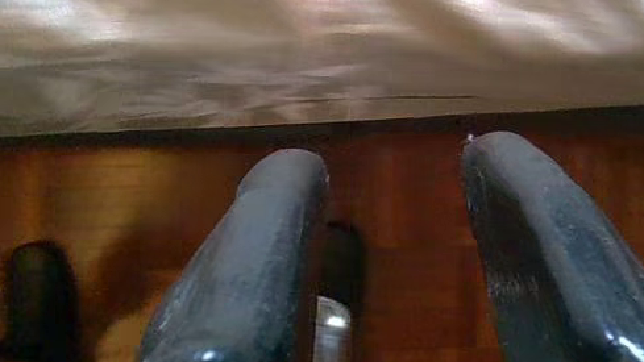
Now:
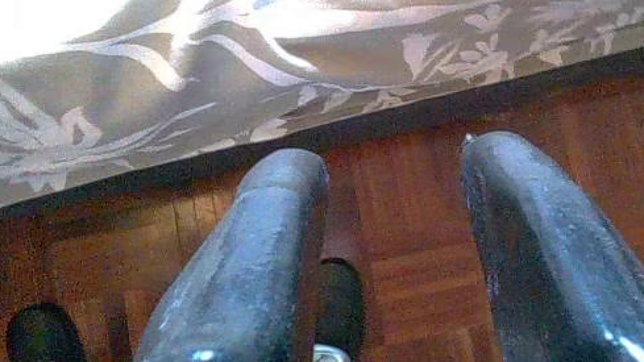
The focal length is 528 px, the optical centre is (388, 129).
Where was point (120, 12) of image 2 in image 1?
out of view
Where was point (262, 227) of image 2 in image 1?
on the gripper
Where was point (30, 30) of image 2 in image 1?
out of view
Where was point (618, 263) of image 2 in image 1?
on the gripper
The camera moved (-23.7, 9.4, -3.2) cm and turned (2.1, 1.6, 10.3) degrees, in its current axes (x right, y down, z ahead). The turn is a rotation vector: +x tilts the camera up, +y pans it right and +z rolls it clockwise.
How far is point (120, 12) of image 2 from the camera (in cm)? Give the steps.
Same point in image 1: out of view, so can't triangulate
Depth by eye ≈ 27.7 cm
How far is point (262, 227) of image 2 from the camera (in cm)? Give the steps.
Same point in image 1: it moves with the camera, so can't triangulate
Depth by eye ≈ 6.8 cm
